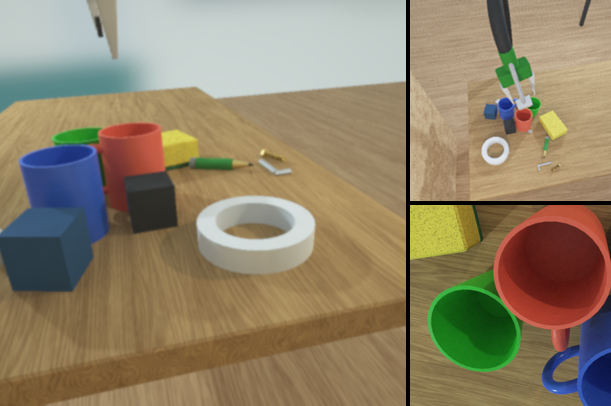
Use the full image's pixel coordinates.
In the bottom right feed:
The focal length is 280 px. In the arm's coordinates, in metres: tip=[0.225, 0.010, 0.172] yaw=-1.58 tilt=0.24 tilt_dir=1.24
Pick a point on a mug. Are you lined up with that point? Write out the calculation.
Mug: at (555, 270)
Spot straight below the gripper: (557, 258)
Gap right in the picture: about -0.003 m
Gap up in the picture: about -0.011 m
Picture right, in the arm's axes = (cos(yaw), sin(yaw)) = (cos(-1.58), sin(-1.58)) = (-0.009, -1.000)
Picture up, in the arm's axes = (-sin(yaw), cos(yaw)) = (1.000, -0.009)
Move = gap right * picture right + gap up * picture up = -0.003 * (-0.009, -1.000) + (-0.011) * (1.000, -0.009) = (-0.011, 0.003) m
Target = tip + move = (0.225, 0.010) + (-0.011, 0.003) = (0.214, 0.013) m
Distance to move = sqrt((-0.011)^2 + 0.003^2) = 0.011 m
Lined up (within 0.02 m)? 0.011 < 0.02, so yes
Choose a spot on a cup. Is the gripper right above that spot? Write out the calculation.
Cup: at (475, 325)
Spot straight below the gripper: (557, 258)
Gap right in the picture: about -0.076 m
Gap up in the picture: about -0.059 m
Picture right, in the arm's axes = (cos(yaw), sin(yaw)) = (cos(-1.58), sin(-1.58)) = (-0.009, -1.000)
Picture up, in the arm's axes = (-sin(yaw), cos(yaw)) = (1.000, -0.009)
Move = gap right * picture right + gap up * picture up = -0.076 * (-0.009, -1.000) + (-0.059) * (1.000, -0.009) = (-0.058, 0.077) m
Target = tip + move = (0.225, 0.010) + (-0.058, 0.077) = (0.167, 0.087) m
Distance to move = sqrt((-0.058)^2 + 0.077^2) = 0.096 m
Lined up (within 0.02 m)? 0.096 >= 0.02, so no
